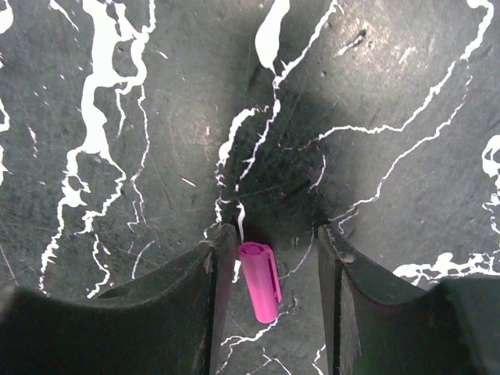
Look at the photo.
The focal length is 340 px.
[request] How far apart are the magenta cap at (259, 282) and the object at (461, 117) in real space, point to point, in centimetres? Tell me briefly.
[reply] Straight line: 10.8 centimetres.
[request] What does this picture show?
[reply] A small bright pink object, possibly a pen cap, lies on a black marble-patterned surface near the two dark fingers of a gripper.
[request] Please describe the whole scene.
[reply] The view looks down on a dark surface with white, branching veins like marble and many small pale flecks. Two black gripper fingers reach in from the bottom edge, and a small pink object lies by the left one. Darker shadows fall across the middle of the surface.
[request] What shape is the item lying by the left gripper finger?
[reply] A short, narrow tube
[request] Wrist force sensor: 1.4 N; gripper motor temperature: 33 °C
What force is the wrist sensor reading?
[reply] 1.4 N
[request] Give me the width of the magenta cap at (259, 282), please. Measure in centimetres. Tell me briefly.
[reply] It's about 1.5 centimetres across.
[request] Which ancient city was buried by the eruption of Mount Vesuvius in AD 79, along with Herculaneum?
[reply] Pompeii
